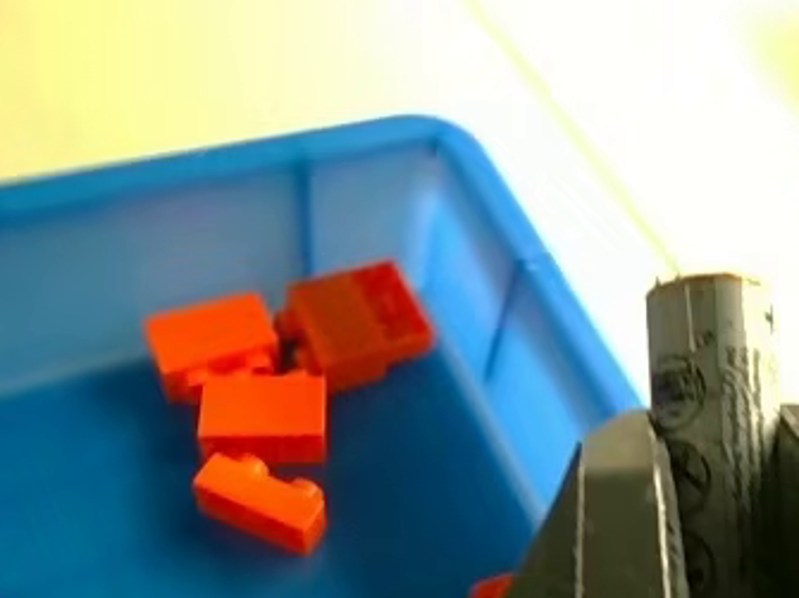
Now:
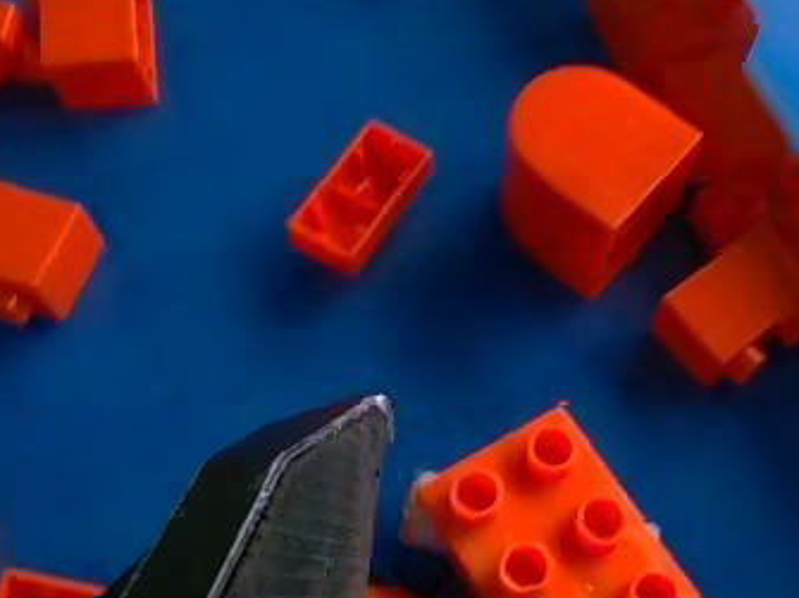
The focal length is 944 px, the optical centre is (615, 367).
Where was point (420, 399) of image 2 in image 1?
out of view
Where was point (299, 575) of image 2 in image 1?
on the gripper
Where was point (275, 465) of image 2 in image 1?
on the gripper
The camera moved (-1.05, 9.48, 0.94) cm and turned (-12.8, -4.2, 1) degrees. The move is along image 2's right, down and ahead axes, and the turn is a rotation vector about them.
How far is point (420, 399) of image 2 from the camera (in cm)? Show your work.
Match in image 1: out of view, so can't triangulate
Depth by eye: about 18.0 cm
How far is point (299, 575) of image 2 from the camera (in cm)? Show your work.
Match in image 1: it moves with the camera, so can't triangulate
Depth by eye: about 7.4 cm
